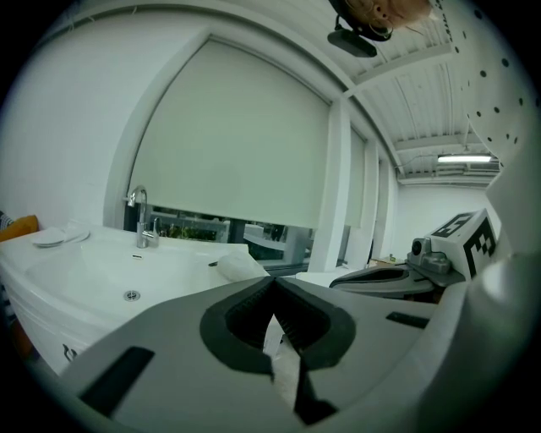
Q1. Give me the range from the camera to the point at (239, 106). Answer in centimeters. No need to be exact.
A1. approx. 77 cm

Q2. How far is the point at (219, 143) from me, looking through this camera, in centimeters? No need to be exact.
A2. approx. 74 cm

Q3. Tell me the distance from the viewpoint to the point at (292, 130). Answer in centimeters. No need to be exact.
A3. approx. 102 cm

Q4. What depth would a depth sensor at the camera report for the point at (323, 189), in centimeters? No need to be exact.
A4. approx. 126 cm

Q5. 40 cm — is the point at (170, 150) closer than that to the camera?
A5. no

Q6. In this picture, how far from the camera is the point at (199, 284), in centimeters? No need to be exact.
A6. approx. 35 cm

